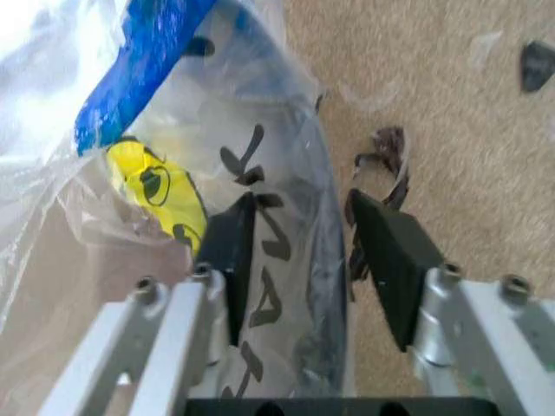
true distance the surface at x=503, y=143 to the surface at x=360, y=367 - 24cm
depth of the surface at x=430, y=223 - 32cm
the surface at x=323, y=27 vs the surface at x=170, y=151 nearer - The surface at x=170, y=151
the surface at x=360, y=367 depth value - 32cm
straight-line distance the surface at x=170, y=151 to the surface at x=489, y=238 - 33cm
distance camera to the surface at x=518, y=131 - 30cm
